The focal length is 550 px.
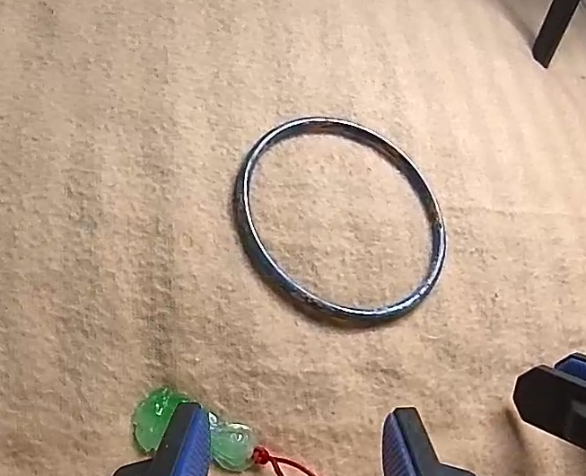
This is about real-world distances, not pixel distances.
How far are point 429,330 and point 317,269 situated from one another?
4.0 centimetres

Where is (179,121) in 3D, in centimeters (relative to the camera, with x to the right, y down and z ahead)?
(-3.5, -3.6, 16.6)

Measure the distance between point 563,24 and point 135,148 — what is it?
0.248m

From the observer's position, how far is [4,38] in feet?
0.517

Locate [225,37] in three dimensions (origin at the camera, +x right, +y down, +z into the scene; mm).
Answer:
(-24, -73, 190)

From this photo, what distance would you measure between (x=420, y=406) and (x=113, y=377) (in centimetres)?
8.6

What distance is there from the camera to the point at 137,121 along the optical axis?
0.528ft

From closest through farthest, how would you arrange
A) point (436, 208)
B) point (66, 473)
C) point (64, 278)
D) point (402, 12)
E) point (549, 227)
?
point (66, 473)
point (64, 278)
point (436, 208)
point (549, 227)
point (402, 12)

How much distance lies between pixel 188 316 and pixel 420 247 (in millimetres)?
81

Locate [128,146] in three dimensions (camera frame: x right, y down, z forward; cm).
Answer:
(-4.8, -2.7, 15.6)

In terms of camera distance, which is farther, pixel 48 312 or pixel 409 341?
pixel 409 341

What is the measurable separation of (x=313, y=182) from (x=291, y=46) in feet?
0.200

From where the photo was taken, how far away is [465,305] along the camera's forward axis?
0.175 metres

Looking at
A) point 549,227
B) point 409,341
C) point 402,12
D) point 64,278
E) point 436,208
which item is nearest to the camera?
point 64,278

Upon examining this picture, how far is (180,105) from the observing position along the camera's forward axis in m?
0.169

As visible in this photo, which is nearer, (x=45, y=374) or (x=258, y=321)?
(x=45, y=374)

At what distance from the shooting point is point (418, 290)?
0.168 metres

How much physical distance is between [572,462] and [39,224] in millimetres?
186

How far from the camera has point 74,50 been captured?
0.165 metres

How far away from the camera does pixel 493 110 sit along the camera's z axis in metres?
0.231

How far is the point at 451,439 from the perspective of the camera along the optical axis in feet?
0.496

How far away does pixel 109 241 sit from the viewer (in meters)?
0.141

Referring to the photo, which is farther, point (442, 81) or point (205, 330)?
point (442, 81)
